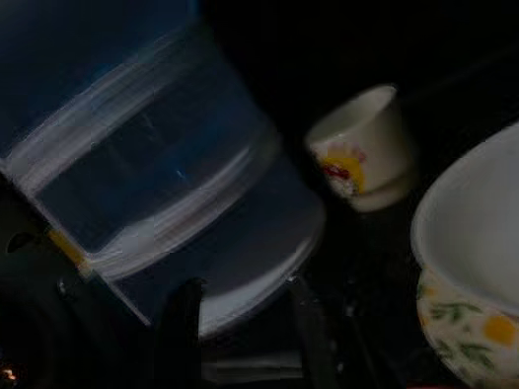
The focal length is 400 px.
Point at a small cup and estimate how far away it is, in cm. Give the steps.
Pixel: (364, 148)
Edges: (327, 179), (406, 130)
Size in pixels = √((406 - 327)² + (179 - 130)²) = 93 px
Real size ≈ 7.7 cm
Depth = focal length · real size / size in pixels = 400 · 7.7 / 93 = 33.1 cm
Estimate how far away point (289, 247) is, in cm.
37.9
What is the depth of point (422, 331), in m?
0.230
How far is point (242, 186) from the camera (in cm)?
33.4
